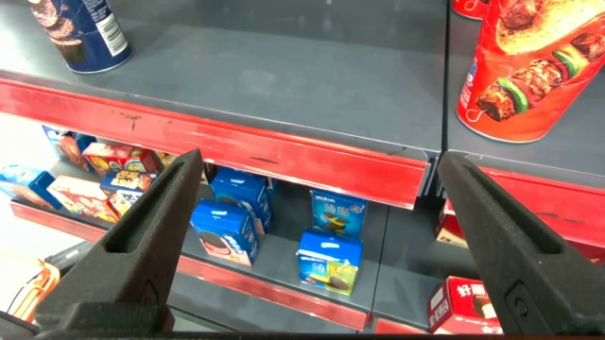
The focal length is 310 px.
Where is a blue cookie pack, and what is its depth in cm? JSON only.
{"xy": [328, 253], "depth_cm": 49.9}
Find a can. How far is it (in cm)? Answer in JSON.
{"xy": [539, 59], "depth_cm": 18.6}
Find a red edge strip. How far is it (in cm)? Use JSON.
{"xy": [285, 297], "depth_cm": 61.3}
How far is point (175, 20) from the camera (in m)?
0.40
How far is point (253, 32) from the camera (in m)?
0.36
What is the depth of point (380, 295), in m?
0.58
